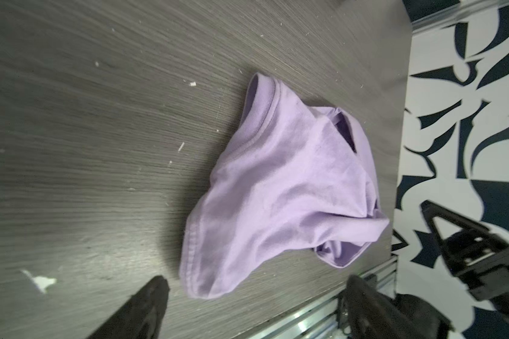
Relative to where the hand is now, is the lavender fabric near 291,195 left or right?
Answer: The answer is right.
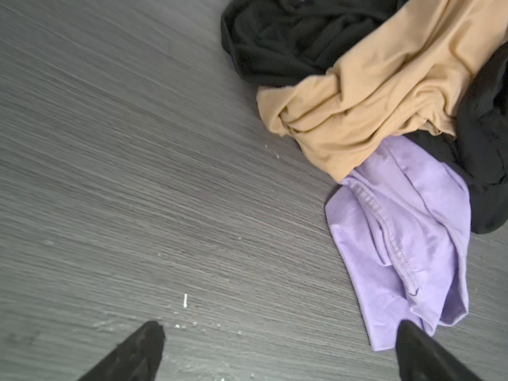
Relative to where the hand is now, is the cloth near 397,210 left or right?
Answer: The answer is right.
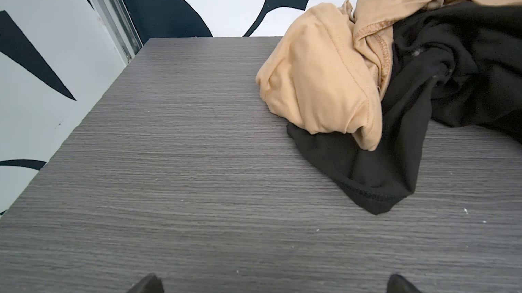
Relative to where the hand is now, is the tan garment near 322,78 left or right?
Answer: The answer is right.
